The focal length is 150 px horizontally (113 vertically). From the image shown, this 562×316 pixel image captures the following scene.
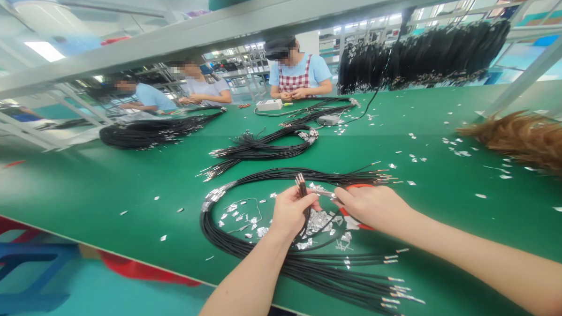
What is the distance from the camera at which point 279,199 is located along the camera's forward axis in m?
0.267

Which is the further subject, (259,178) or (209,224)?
(259,178)

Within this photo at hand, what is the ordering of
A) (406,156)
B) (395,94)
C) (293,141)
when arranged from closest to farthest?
(406,156)
(293,141)
(395,94)

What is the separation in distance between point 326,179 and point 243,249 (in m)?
0.274

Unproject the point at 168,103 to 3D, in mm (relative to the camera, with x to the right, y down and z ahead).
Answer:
(-1308, -854, 1773)

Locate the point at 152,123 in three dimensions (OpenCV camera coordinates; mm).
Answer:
(-824, -301, 994)

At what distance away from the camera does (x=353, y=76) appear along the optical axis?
1.288 meters

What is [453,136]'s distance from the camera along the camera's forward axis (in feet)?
1.467

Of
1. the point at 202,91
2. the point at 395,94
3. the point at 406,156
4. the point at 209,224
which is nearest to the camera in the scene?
the point at 209,224

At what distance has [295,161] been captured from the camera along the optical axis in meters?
0.506

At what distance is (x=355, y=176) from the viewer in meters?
0.371

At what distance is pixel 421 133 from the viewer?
48.9 cm

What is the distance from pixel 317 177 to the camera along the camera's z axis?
0.417 m

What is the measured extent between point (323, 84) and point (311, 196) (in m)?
1.133

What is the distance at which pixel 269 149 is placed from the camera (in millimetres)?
559

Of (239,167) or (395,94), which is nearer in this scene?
(239,167)

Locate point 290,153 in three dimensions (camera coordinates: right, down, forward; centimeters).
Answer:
(3.6, -2.3, 52.5)

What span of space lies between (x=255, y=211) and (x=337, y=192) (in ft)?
0.749

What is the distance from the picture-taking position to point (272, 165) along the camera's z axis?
1.647 ft

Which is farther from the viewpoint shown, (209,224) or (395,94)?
(395,94)

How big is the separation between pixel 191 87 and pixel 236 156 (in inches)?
50.89

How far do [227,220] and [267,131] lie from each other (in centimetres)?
49.3

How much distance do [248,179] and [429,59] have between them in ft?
5.651
